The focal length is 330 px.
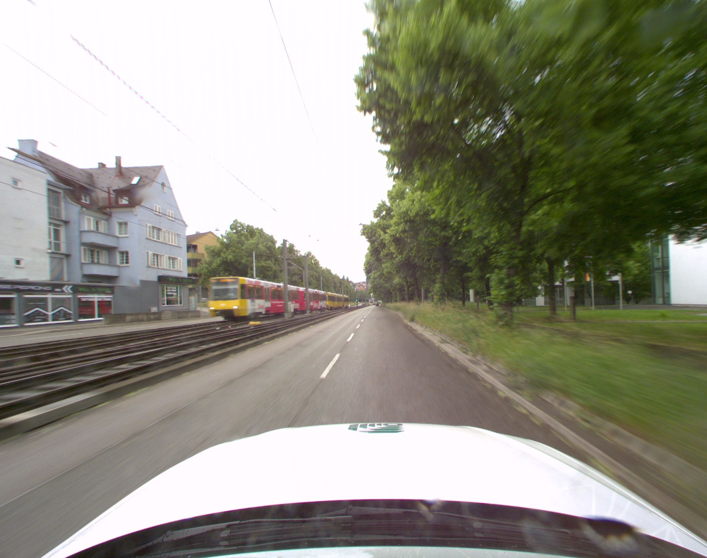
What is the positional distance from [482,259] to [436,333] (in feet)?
30.4

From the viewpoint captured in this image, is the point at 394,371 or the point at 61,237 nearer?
the point at 394,371

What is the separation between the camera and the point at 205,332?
17.5m

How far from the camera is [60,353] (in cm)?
1058

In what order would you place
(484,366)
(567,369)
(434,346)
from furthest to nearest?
(434,346)
(484,366)
(567,369)

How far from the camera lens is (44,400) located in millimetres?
5252

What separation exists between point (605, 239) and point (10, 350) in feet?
82.8

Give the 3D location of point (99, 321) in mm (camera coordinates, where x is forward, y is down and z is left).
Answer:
(30783, 3771, 22486)

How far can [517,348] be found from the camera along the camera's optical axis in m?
5.65

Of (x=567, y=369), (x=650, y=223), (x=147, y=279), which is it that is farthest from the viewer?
(x=147, y=279)

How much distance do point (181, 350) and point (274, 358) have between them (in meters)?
4.03

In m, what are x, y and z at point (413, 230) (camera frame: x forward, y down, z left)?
(18.04, -2.57, -3.28)

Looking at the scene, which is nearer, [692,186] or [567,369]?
[567,369]

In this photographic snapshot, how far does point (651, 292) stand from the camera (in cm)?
4471

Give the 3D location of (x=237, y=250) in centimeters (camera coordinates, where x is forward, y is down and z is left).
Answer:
(6828, -552, 2295)

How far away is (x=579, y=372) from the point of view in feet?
13.0

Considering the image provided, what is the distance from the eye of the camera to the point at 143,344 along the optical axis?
12293 millimetres

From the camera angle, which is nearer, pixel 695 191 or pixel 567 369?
pixel 567 369

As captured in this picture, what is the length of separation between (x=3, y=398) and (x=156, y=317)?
27916 millimetres

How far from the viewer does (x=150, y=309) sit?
122 ft

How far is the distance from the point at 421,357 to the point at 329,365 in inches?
94.9

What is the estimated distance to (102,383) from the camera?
6421 millimetres

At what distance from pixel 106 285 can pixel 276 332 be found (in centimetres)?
2410
